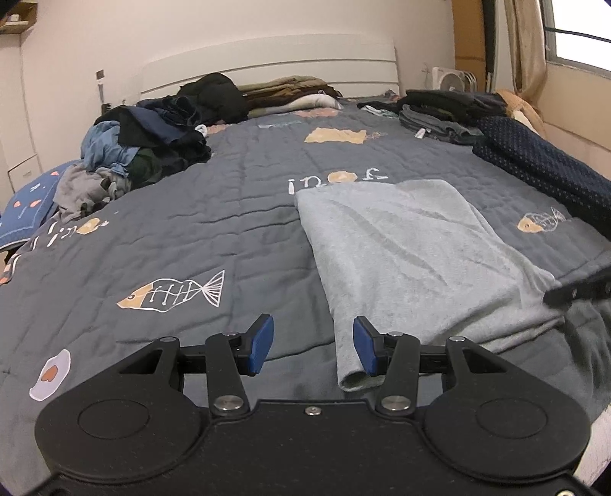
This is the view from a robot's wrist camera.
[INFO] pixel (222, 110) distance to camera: 125 cm
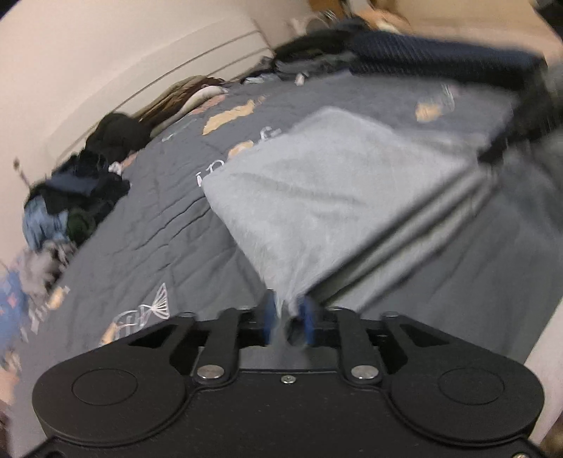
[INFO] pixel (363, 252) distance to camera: 19 cm
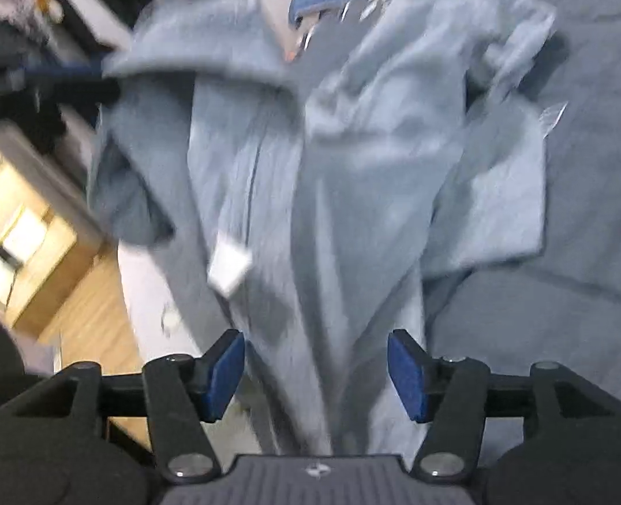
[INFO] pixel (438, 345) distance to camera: 22 cm
